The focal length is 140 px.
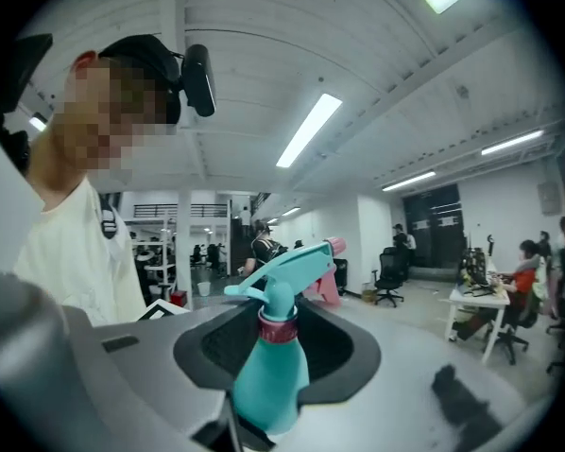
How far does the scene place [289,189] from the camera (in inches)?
138.24

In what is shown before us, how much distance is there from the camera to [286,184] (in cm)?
357.2

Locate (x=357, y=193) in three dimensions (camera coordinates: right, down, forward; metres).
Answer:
(1.793, -0.783, 3.169)

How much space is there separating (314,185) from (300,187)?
0.39 metres

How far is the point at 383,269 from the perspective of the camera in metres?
2.76

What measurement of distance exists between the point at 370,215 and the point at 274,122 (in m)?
2.97

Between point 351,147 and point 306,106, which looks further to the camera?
point 351,147

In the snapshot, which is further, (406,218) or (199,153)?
(406,218)

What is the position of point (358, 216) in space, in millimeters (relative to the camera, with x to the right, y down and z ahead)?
(1769, -236, 3114)

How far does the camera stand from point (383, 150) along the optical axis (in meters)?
2.15

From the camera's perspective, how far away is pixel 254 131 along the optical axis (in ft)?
5.91

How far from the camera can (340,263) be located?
3.42 metres

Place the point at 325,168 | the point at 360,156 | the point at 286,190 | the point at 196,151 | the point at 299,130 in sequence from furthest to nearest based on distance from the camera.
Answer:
1. the point at 286,190
2. the point at 325,168
3. the point at 360,156
4. the point at 196,151
5. the point at 299,130

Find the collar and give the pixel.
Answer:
[278, 327]

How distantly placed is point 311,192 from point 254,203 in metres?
2.44

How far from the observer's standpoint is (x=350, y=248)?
3.28 metres

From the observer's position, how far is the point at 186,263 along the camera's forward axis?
2641 mm

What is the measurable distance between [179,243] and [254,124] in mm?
2700
